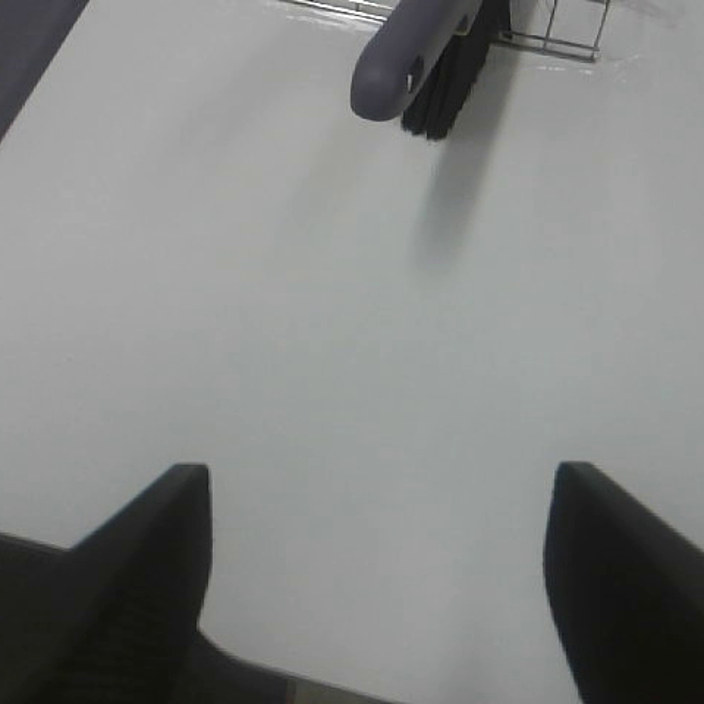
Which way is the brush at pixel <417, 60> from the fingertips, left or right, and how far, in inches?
0.9 in right
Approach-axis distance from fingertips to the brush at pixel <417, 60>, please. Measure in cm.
25.0 cm
